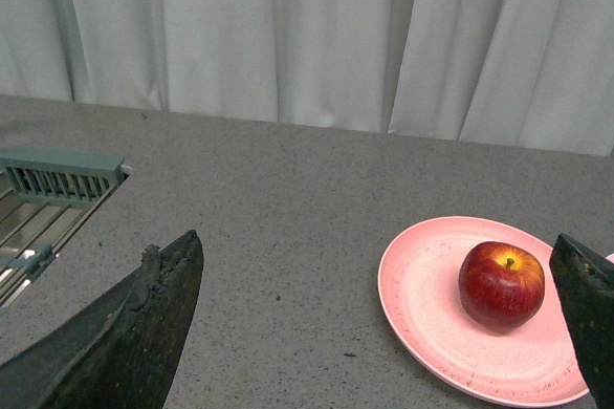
- How far vertically does the apple at [501, 278] sit from the gripper's forward line, in the gripper's own frame? No need to be exact.
- In the tool frame, the up-or-down offset from the tool line to the apple at [501, 278] is 21 centimetres down.
- From the jaws, how far left or right is the apple at [501, 278]? No need to be exact.
- With respect to the gripper tips, the lateral displacement of the apple at [501, 278] is 14 centimetres to the right.
- What distance separates the apple at [501, 278] from the camera? No need to be exact.
- The apple at [501, 278] lies at roughly 38 centimetres from the camera.
- Measure the gap from the fingertips to the plate at [525, 367]. No need to be exact.
- From the fingertips, the distance to the plate at [525, 367] comes to 36 centimetres.
